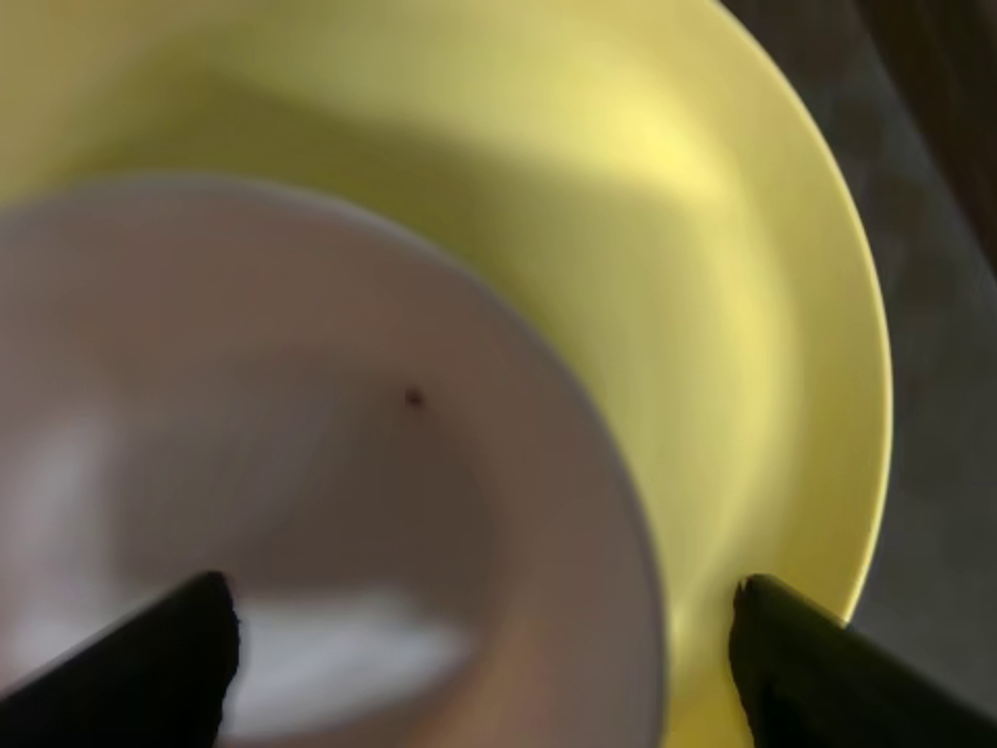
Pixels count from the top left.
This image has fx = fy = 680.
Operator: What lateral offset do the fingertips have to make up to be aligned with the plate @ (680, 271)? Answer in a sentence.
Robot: The left/right gap between the gripper fingers and the plate @ (680, 271) measures 4.0 cm to the right.
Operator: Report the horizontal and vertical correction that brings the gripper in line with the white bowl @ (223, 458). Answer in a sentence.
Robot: The alignment correction needed for the white bowl @ (223, 458) in the gripper's own frame is 4.2 cm to the left and 1.0 cm up.
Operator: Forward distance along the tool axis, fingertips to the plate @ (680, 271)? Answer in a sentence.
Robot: Ignoring sideways offset, the plate @ (680, 271) is ahead of the fingertips along the gripper's pointing direction by 5.6 cm.
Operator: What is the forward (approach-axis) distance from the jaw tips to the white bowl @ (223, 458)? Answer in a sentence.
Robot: For the fingertips to be even with the white bowl @ (223, 458), the arm must advance 2.5 cm.
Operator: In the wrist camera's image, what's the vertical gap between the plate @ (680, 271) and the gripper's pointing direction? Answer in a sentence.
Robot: The up/down move of the end effector in its own frame that lines it up with the plate @ (680, 271) is 3.3 cm up.
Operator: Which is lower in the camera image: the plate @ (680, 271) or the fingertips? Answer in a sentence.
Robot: The fingertips are lower in the camera image.
